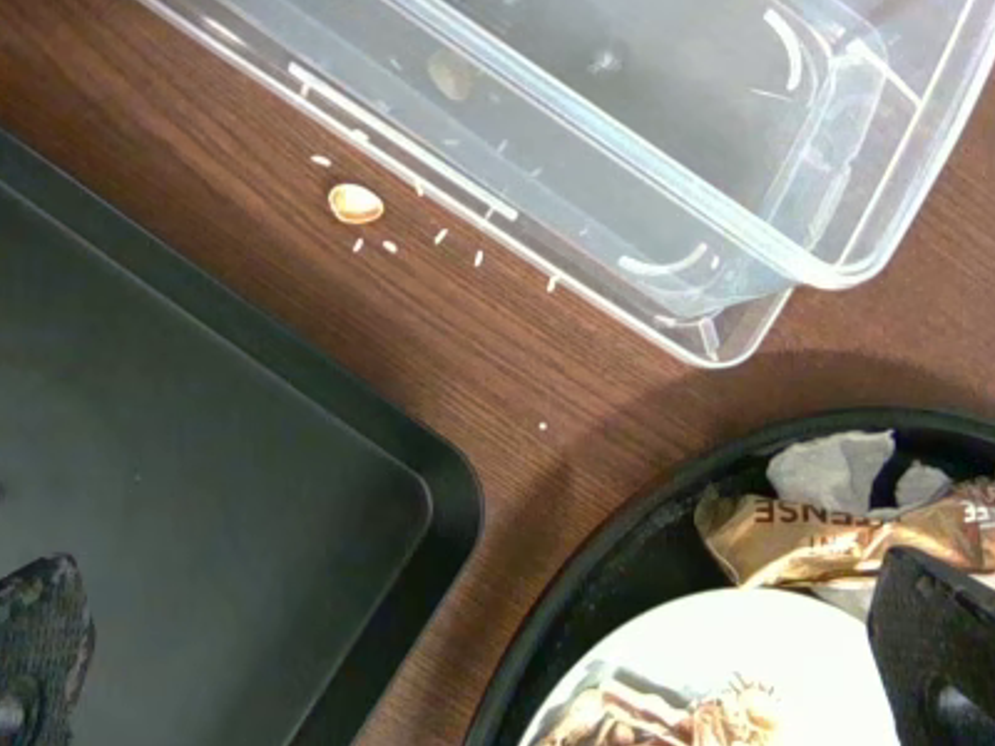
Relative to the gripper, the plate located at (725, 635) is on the right.
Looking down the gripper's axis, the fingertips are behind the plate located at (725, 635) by 13.5 cm.
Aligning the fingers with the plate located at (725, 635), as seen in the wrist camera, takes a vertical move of 15.7 cm down.
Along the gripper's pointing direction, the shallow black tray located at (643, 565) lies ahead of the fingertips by 15.6 cm.
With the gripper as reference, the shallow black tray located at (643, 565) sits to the right.
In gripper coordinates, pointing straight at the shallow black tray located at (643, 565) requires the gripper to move down.
